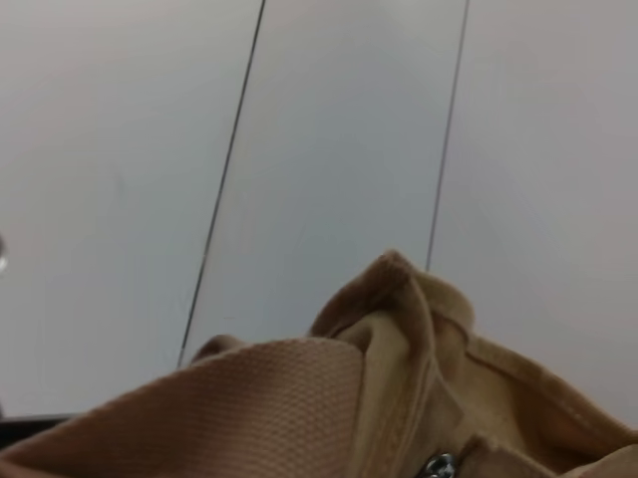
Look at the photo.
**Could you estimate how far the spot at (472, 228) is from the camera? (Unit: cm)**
Roughly 62.7 cm.

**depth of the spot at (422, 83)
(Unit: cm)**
It's about 70.5 cm away.

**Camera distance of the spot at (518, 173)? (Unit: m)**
I'd estimate 0.610 m.

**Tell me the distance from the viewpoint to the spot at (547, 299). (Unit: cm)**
It's 56.1 cm away.

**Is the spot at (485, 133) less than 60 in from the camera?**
Yes

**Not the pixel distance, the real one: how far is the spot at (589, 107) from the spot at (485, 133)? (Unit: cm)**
My estimate is 10.5 cm.

